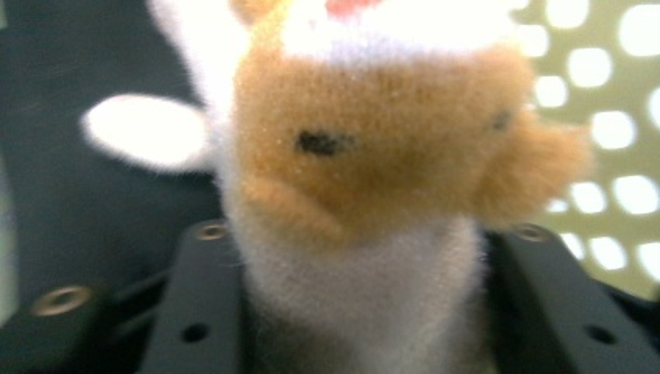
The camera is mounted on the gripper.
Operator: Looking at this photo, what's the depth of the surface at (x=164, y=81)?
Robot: 9.9 centimetres
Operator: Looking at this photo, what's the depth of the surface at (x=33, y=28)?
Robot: 11.6 centimetres
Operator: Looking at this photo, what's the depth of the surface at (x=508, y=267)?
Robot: 6.9 centimetres
